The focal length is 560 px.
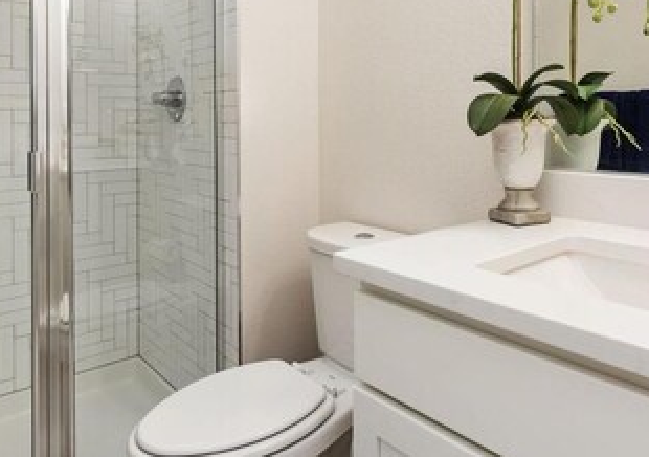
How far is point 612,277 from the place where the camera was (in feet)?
2.86

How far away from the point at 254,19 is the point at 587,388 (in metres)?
1.30

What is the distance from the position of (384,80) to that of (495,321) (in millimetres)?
941

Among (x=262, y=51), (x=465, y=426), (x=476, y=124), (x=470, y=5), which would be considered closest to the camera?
(x=465, y=426)

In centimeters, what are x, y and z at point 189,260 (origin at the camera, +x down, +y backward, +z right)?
(8, -179, -40)

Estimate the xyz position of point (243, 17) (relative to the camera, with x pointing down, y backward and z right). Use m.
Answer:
(-0.59, -1.50, -0.22)

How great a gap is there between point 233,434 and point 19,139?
41.5 inches

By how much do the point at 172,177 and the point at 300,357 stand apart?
2.20 feet

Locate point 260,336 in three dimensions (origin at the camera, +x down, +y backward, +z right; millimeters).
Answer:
(285, -1647, -166)

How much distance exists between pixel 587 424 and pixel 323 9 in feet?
4.50

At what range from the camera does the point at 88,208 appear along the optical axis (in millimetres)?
1690

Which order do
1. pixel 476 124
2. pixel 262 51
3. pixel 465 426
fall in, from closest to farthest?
1. pixel 465 426
2. pixel 476 124
3. pixel 262 51

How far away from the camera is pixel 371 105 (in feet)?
4.84

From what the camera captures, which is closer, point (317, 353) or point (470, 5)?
point (470, 5)

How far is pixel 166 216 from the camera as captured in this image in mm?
1820

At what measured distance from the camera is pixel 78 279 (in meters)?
1.65

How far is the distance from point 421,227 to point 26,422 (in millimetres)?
1155

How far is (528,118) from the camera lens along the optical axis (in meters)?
0.96

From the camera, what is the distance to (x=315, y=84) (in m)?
1.66

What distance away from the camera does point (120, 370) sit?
184 cm

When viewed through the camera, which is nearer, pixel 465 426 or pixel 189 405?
pixel 465 426

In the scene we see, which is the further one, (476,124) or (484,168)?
(484,168)

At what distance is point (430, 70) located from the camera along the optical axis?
1.29 m
